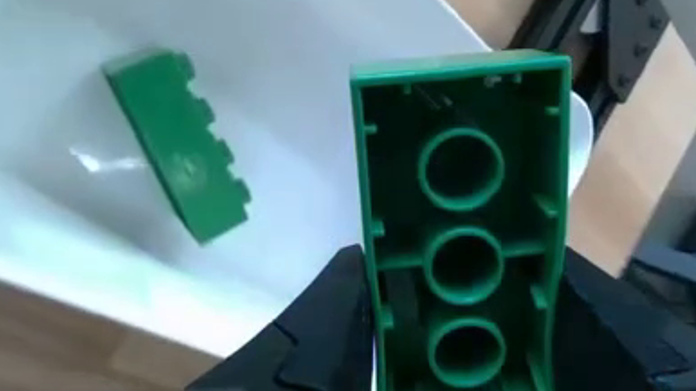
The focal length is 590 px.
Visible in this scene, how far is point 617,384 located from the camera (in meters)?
0.064

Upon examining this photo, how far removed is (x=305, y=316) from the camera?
0.257ft

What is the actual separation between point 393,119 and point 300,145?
176 millimetres

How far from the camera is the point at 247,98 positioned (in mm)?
248

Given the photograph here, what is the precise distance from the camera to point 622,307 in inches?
3.01

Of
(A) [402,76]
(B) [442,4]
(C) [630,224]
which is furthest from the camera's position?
(C) [630,224]

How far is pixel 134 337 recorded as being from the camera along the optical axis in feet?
0.798

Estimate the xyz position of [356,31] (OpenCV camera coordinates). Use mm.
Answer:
(4, -72, 254)

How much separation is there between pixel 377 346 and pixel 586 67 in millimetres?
278

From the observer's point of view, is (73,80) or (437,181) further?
(73,80)

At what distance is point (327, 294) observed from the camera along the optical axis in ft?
0.281

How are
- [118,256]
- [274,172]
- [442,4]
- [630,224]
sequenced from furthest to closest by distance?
[630,224], [274,172], [118,256], [442,4]

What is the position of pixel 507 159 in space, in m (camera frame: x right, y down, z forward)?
(0.026, -0.006, 0.093)

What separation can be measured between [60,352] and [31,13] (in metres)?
0.123

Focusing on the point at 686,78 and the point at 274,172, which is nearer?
the point at 274,172

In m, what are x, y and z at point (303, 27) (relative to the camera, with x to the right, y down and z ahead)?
(-0.018, -0.071, 0.247)

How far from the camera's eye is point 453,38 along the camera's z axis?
223mm

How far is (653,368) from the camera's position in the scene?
0.200ft

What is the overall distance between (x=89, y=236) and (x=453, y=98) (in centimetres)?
18.2

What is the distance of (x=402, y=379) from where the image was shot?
10.5 cm

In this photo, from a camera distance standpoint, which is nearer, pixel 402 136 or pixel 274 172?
pixel 402 136

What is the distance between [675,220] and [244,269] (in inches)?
77.13
